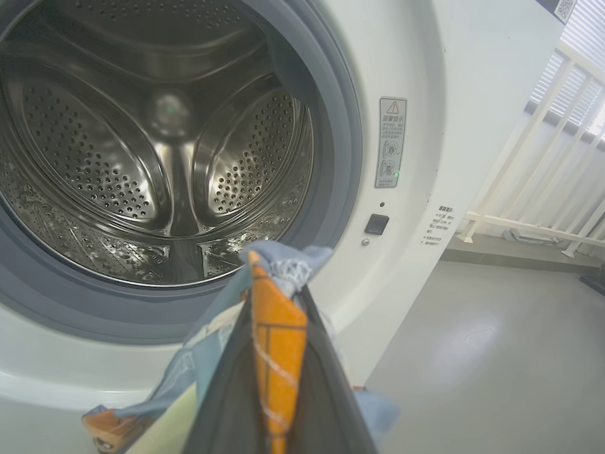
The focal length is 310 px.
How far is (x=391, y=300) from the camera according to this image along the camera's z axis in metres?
0.37

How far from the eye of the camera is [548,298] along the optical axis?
1.42m

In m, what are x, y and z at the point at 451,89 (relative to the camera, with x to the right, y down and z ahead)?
(0.118, -0.109, 0.248)

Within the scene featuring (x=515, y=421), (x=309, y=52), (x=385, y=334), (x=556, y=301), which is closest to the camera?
(x=309, y=52)

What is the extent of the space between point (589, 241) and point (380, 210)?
2276 mm

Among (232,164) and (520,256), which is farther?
(520,256)

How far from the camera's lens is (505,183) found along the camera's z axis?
151.8cm

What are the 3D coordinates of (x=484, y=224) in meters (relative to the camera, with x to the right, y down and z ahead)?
(0.928, -0.011, 1.628)

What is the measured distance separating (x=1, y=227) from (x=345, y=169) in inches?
11.69

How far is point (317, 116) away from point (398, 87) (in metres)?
0.07

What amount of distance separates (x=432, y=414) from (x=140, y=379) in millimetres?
656

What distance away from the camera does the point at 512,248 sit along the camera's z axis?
1.65 metres

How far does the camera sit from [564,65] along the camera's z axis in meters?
1.25

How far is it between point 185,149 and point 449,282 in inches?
44.78

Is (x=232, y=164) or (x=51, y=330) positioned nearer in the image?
(x=51, y=330)

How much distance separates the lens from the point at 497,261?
1.53 metres

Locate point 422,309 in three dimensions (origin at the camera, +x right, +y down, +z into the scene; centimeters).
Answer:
(39.0, 27.0, 104.4)

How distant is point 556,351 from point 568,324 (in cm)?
27.9

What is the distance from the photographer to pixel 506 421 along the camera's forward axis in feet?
2.48

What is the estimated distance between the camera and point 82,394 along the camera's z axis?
292 mm

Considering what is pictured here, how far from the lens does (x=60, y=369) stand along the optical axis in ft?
0.91

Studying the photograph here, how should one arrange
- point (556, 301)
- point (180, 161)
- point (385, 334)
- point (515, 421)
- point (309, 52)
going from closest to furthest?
point (309, 52)
point (385, 334)
point (180, 161)
point (515, 421)
point (556, 301)
